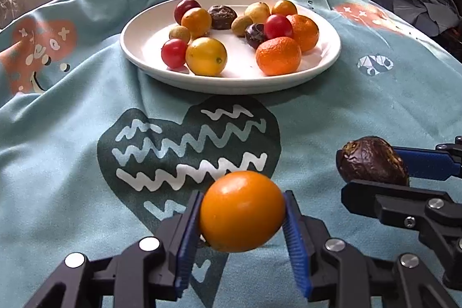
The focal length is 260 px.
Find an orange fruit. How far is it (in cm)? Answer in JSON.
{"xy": [242, 212], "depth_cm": 9.7}
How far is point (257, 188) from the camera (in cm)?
10.3
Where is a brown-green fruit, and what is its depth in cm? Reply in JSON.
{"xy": [368, 159], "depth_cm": 11.8}
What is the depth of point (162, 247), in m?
0.076
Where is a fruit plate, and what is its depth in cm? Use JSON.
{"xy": [145, 34], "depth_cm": 28.8}
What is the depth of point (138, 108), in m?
0.201
